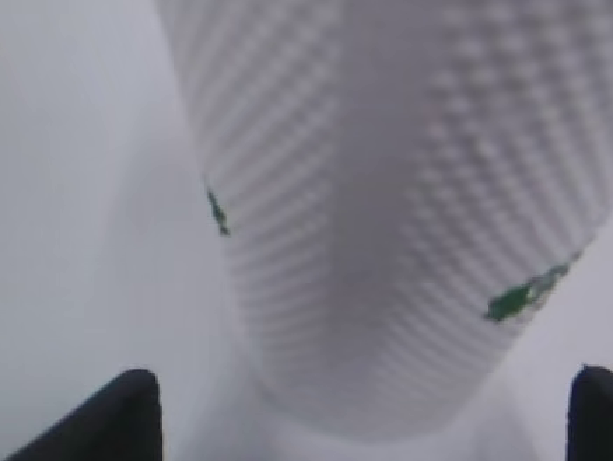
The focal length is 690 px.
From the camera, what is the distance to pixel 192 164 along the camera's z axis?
0.610 ft

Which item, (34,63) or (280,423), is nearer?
(280,423)

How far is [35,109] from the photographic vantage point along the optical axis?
19.7 cm

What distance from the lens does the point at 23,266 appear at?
0.160m

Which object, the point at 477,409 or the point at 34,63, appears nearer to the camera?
the point at 477,409

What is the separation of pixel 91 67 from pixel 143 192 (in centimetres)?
5.7

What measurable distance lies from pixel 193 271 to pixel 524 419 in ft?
0.261

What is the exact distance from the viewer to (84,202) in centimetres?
17.5

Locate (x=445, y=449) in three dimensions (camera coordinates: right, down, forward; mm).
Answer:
(27, 43, 134)

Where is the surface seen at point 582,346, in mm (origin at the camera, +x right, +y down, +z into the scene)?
(62, 26, 151)

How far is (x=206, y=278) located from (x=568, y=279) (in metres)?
0.087

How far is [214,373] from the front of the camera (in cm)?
14.3

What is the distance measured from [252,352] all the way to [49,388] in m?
0.040

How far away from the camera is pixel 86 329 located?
0.149 meters

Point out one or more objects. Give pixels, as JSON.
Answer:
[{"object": "cup", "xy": [381, 205]}]

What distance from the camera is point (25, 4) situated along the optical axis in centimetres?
23.2

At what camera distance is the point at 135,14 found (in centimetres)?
23.2
